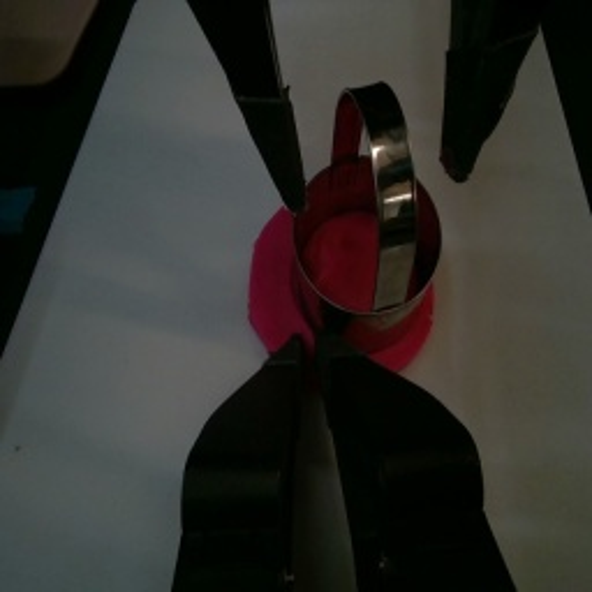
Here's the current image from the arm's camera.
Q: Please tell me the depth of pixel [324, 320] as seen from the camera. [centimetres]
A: The camera is 12.6cm from pixel [324, 320].
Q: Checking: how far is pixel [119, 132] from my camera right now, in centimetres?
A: 19.4cm.
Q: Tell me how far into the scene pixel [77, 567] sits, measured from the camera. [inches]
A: That's 5.0in.
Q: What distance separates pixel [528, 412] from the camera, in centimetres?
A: About 14.0cm from the camera.
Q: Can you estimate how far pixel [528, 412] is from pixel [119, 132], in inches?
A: They're about 8.7in apart.
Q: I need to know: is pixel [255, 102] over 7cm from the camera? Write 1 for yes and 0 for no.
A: 1
